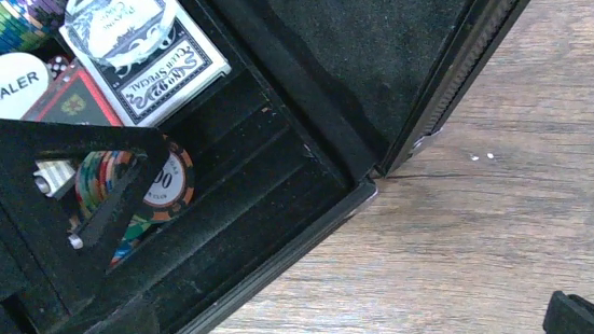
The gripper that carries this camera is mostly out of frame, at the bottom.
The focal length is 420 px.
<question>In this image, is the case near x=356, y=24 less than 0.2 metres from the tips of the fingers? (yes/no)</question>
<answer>yes</answer>
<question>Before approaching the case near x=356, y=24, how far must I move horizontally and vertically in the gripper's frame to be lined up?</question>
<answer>right: 0.002 metres; up: 0.053 metres</answer>
